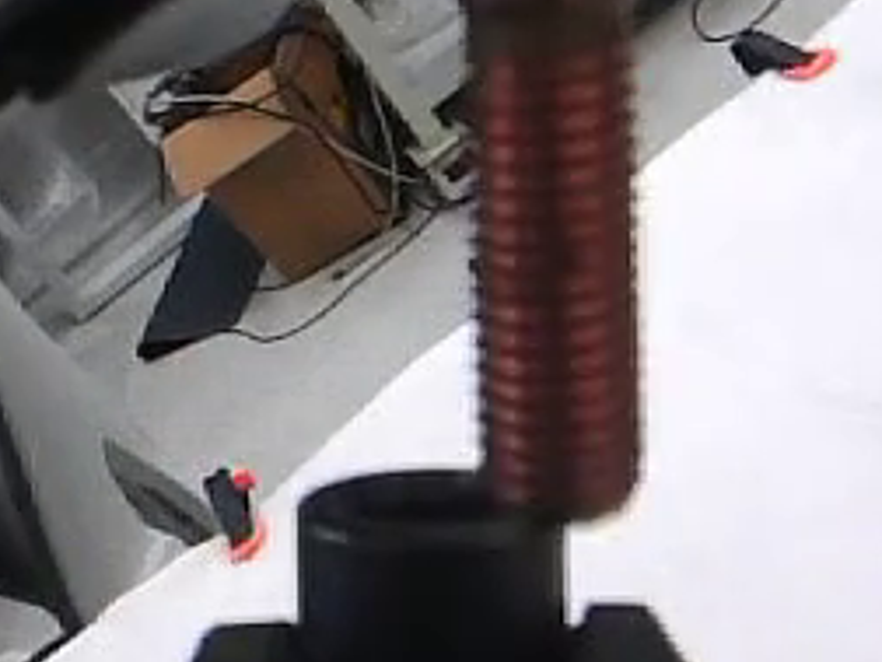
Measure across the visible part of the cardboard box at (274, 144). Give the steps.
Real size ≈ 23.4 cm
Edges: (229, 91), (360, 242)
Size in the image = sqrt((360 - 229)^2 + (242 - 91)^2) = 200 px
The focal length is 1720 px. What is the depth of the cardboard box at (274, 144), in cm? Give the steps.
Distance = focal length * real size / size in the image = 1720 * 23.4 / 200 = 201.2 cm
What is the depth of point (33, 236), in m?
2.552
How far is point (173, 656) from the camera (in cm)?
64.0
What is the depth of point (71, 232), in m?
2.517
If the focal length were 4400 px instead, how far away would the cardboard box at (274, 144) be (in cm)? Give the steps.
Distance = focal length * real size / size in the image = 4400 * 23.4 / 200 = 514.8 cm
